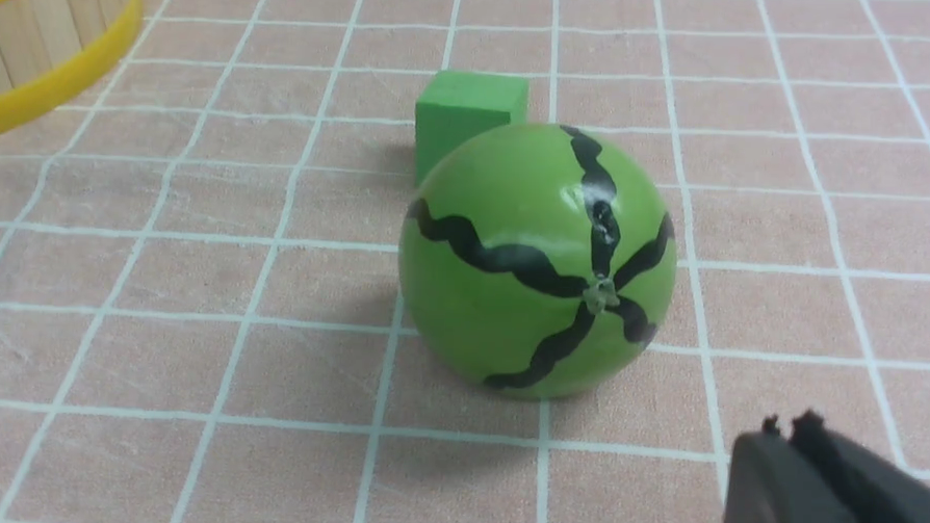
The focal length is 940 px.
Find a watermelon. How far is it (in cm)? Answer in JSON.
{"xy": [536, 234], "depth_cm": 23.9}
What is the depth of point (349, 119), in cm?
39.7
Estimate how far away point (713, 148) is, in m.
0.38
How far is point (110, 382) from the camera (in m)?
0.29
